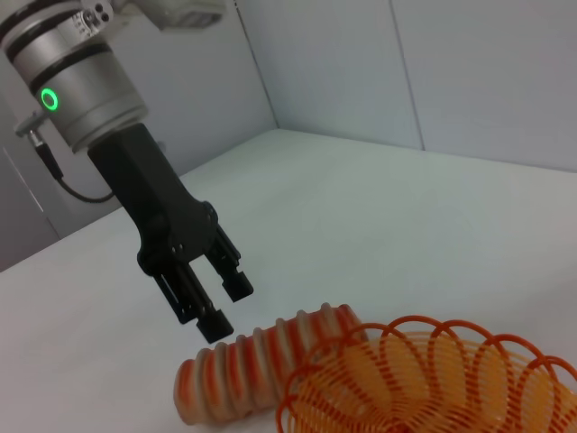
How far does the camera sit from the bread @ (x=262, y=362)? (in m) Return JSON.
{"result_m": 0.381}
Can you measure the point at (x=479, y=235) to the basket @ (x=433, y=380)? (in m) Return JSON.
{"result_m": 0.182}
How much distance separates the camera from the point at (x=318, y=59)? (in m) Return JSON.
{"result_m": 0.824}
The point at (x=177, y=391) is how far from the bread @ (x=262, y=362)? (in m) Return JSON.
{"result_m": 0.068}
